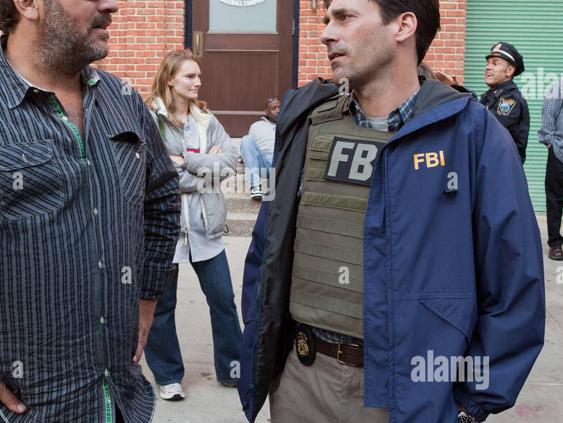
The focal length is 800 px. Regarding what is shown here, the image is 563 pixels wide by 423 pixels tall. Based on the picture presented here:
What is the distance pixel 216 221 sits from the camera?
16.9 ft

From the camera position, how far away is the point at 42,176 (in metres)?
2.08

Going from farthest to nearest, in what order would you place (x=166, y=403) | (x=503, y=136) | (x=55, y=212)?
1. (x=166, y=403)
2. (x=503, y=136)
3. (x=55, y=212)

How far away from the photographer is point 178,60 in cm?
514

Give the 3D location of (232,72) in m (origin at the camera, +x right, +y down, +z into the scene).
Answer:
(-0.63, -1.80, 10.37)

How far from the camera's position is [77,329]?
85.6 inches

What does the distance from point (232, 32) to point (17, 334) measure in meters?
8.61

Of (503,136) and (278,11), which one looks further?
(278,11)

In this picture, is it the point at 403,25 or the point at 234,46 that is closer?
the point at 403,25

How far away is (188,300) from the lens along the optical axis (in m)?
7.25

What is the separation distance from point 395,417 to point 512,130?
5.77 metres

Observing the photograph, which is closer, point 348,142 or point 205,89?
point 348,142

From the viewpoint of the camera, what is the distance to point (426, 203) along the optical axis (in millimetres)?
2401

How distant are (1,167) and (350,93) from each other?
46.9 inches

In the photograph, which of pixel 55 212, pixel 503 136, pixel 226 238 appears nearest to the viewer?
pixel 55 212

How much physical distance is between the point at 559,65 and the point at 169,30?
5.01 meters

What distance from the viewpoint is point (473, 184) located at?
2425 mm

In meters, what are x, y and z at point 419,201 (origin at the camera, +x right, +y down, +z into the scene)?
(0.41, -0.03, 2.40)

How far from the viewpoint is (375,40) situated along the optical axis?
256cm

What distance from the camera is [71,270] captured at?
2.14 m

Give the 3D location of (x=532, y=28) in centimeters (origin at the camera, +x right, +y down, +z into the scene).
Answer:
(322, -235, 1053)

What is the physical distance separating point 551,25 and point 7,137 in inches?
381

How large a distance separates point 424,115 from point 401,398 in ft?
2.75
